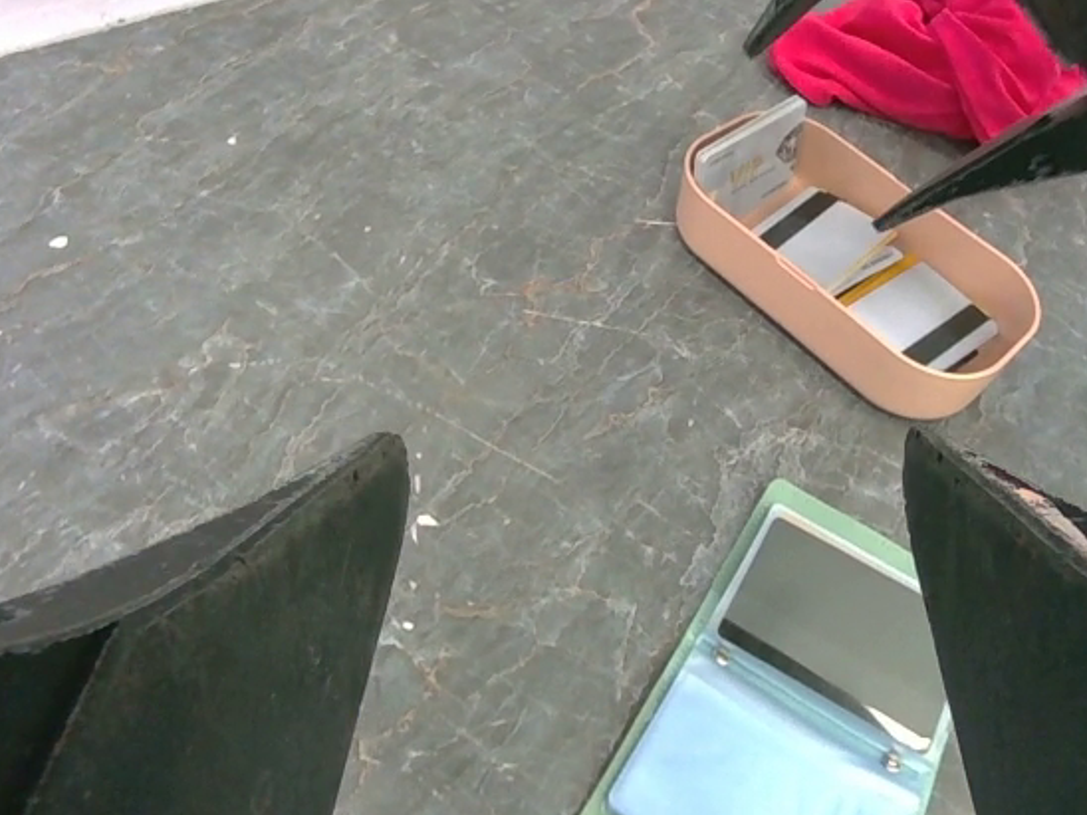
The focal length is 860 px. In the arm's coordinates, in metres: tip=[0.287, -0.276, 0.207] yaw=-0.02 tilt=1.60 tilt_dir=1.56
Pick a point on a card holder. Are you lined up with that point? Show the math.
Card holder: pixel (921, 391)
Where the gripper would land if lowered straight down: (579, 765)
Offset right in the picture ≈ 0.142 m
Offset up in the picture ≈ 0.153 m
Picture right, in the arm's axes = (cos(yaw), sin(yaw)) = (cos(-0.02), sin(-0.02)) = (1.000, -0.020)
Picture up, in the arm's axes = (-sin(yaw), cos(yaw)) = (0.020, 1.000)
Move = offset right * picture right + offset up * picture up = 0.142 * (1.000, -0.020) + 0.153 * (0.020, 1.000) = (0.145, 0.150) m
Target = tip + move = (0.287, -0.276) + (0.145, 0.150) = (0.432, -0.126) m
Distance to move = sqrt(0.145^2 + 0.150^2) = 0.209 m
Lined up (within 0.02 m)? 0.209 >= 0.02, so no
